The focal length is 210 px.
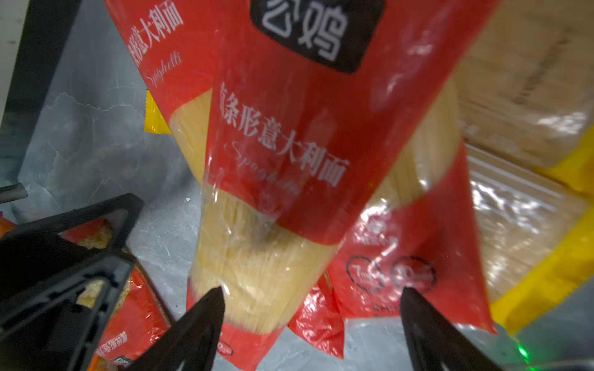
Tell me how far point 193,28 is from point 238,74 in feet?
0.19

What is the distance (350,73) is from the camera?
0.06 metres

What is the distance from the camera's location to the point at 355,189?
81 mm

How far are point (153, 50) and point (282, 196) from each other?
10.8cm

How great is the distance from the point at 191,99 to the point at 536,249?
21.6 cm

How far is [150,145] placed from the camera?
8.48 inches

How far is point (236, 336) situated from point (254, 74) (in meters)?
0.16

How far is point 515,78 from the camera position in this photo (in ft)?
0.33

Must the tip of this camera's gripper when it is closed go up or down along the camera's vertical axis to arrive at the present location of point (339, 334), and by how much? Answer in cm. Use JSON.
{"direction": "down", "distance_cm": 5.6}

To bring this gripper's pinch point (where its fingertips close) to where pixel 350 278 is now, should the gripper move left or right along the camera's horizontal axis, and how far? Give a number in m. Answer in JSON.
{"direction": "right", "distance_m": 0.025}

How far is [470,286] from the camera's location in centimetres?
10.9

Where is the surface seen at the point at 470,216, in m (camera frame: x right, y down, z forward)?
(0.078, 0.017, 0.102)

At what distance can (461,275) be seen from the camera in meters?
0.11

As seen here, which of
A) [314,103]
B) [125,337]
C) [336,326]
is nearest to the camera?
[314,103]

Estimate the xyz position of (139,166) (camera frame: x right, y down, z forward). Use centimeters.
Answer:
(-19.2, -1.3, 23.1)

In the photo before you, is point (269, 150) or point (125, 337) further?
point (125, 337)

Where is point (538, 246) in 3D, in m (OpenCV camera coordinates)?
(0.132, 0.037, 0.120)

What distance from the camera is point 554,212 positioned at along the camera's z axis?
11.3 centimetres

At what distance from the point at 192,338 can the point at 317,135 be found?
7.8cm

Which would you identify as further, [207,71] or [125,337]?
[125,337]

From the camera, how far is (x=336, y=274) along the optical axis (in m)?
0.12

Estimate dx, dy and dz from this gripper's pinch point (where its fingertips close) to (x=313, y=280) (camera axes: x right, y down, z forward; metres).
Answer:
(0.003, 0.001, 0.018)

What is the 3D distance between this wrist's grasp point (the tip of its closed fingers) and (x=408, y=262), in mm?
53

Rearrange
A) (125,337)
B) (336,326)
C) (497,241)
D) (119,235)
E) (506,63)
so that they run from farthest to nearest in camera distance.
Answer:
(125,337)
(119,235)
(336,326)
(497,241)
(506,63)

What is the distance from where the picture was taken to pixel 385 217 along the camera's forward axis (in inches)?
4.04

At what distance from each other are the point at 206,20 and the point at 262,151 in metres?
0.07

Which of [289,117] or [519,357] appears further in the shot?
[519,357]
